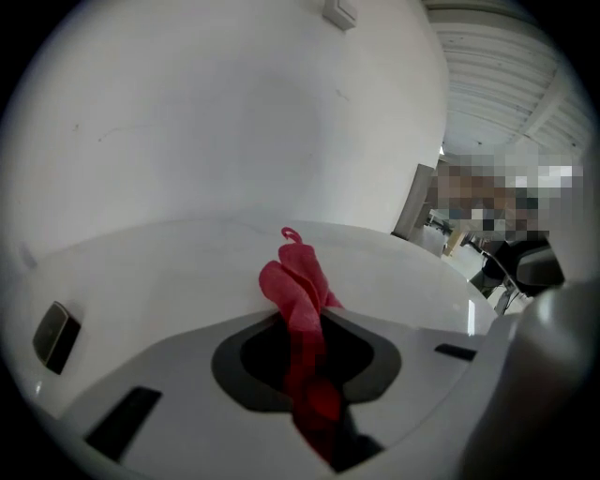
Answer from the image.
### What's the camera depth reading for pixel <331, 217>?
A. 25 centimetres
B. 97 centimetres
C. 191 centimetres
D. 49 centimetres
D.

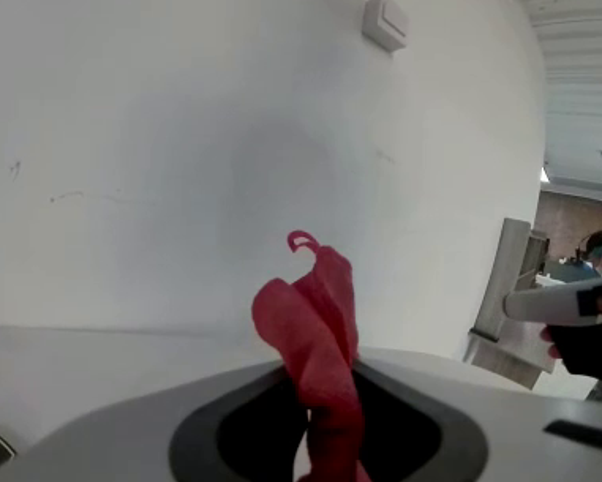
### What's the camera depth reading for pixel <285, 204>?
A. 85 centimetres
B. 56 centimetres
C. 24 centimetres
D. 36 centimetres
D.

